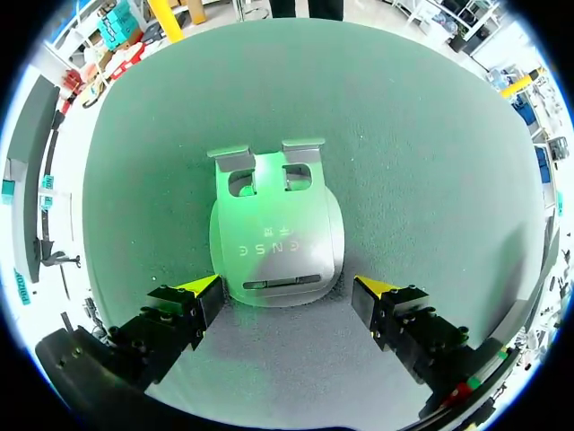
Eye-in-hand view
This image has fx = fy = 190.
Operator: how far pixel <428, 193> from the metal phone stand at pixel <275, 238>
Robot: 12.4cm
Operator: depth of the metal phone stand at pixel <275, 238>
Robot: 9.5cm
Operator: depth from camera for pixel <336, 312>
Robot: 11.2cm
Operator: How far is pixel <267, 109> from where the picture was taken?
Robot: 12.0cm
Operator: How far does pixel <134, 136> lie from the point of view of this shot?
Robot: 11.4cm
